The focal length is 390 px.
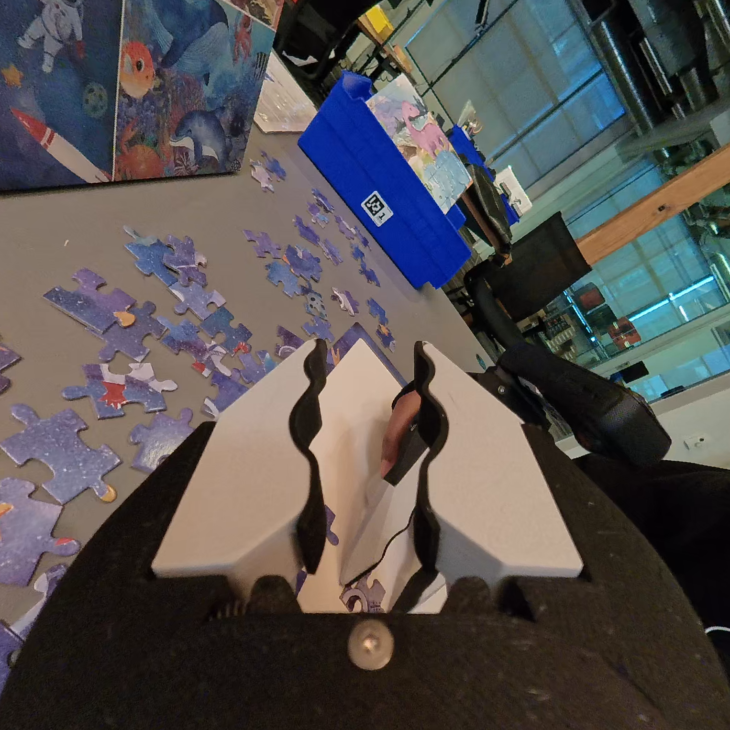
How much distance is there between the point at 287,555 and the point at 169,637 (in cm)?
2.0

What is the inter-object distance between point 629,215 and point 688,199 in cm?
31.3

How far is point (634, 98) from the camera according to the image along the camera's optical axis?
14.772 ft

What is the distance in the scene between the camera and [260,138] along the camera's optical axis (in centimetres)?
45.4

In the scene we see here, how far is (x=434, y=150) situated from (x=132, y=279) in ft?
2.117

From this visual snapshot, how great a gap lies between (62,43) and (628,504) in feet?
1.644

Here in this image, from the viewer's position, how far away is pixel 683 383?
3.811 metres

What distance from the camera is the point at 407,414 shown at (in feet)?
0.883

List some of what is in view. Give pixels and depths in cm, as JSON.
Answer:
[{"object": "picture box", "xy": [67, 47], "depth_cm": 18.6}, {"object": "blue bin", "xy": [380, 201], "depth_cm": 55.5}]

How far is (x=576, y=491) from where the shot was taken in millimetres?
74

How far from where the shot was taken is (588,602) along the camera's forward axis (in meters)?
0.056

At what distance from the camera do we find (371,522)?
0.221 metres

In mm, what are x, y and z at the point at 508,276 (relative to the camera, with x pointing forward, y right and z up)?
(2474, 921, 564)

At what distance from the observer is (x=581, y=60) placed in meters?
4.879

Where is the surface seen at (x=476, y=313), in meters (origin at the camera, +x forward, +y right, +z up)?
(2.281, 0.663, 0.300)

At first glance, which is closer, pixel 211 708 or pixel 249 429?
pixel 211 708

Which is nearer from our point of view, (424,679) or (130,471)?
(424,679)
